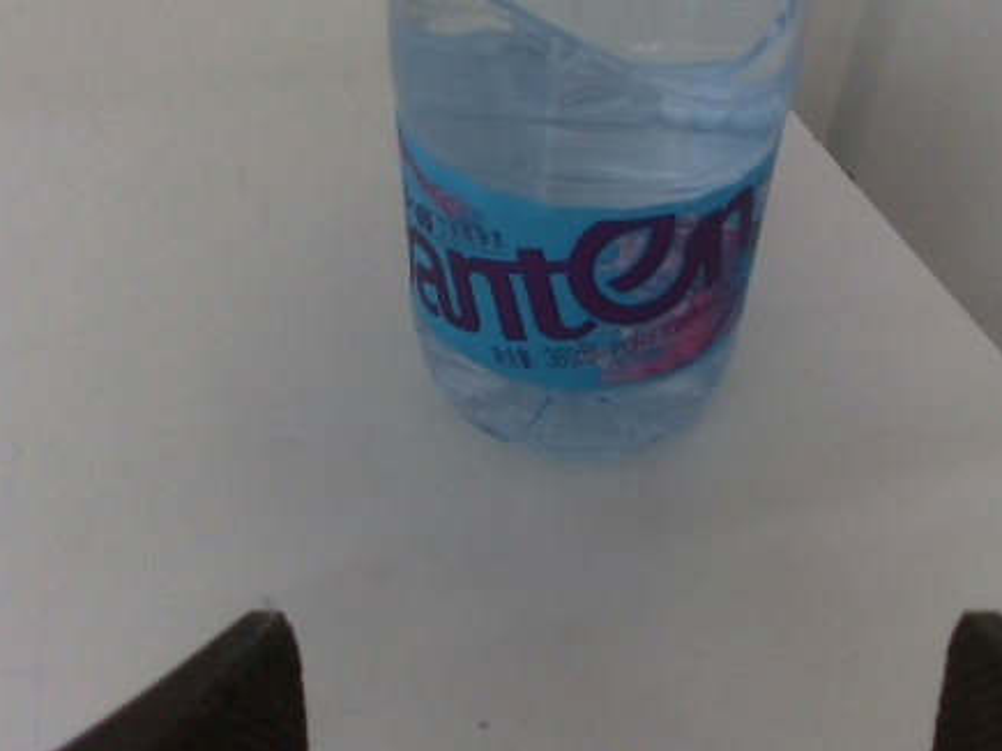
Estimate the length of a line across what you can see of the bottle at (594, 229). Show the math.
Real size ≈ 5.9 cm
Opposite edges: (408, 229), (756, 229)
Size in pixels = 756 − 408 = 348 px
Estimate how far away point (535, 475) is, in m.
0.200
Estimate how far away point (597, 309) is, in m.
0.170
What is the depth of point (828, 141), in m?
0.537
